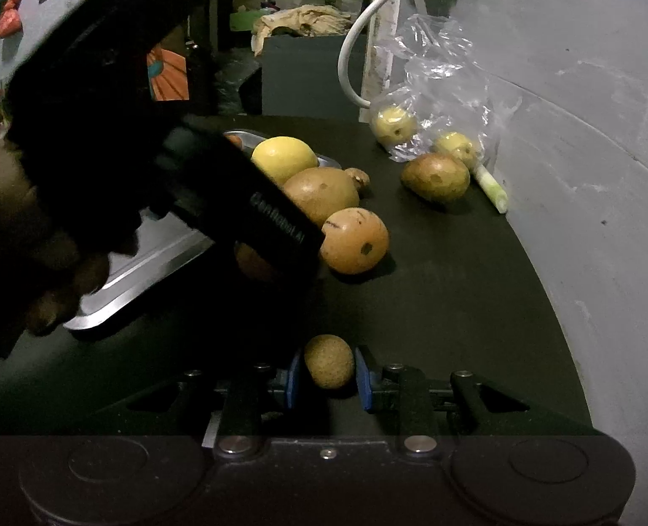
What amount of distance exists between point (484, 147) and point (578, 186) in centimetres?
16.0

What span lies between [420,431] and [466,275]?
203mm

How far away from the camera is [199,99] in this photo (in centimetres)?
140.8

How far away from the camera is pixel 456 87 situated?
0.314m

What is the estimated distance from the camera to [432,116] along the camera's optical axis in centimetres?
34.7

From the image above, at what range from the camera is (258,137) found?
386mm

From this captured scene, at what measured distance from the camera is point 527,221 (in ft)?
0.885

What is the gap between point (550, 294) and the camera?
22.5 cm

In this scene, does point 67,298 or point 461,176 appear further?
point 461,176

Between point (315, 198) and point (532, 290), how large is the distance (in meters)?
0.199

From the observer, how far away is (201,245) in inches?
8.77

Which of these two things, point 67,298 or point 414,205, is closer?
point 67,298

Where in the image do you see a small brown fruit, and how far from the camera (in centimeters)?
(329, 360), 13.7 centimeters

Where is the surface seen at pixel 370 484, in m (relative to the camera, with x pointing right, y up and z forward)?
(0.008, -0.037, 0.043)

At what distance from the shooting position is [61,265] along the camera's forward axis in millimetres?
81

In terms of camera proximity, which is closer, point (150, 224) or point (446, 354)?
point (446, 354)

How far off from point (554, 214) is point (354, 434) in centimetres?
24.7

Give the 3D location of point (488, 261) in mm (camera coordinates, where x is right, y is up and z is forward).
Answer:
(146, 3, 253)
